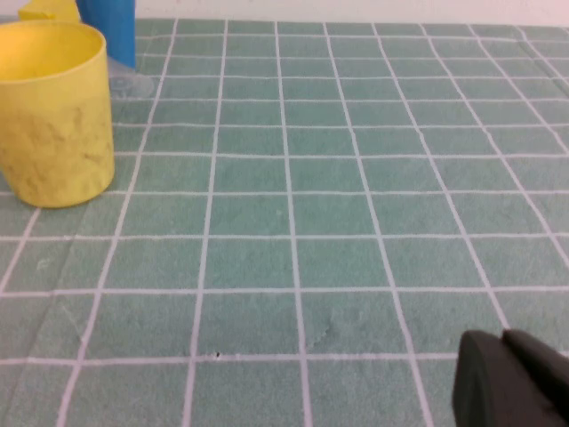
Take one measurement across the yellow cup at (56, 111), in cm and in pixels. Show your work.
True size ≈ 11.5 cm
Endpoints: (56, 21), (56, 206)
Size in the image = 206 - 21 = 185 px
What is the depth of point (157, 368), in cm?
24.3
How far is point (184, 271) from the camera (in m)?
0.287
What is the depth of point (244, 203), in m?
0.332
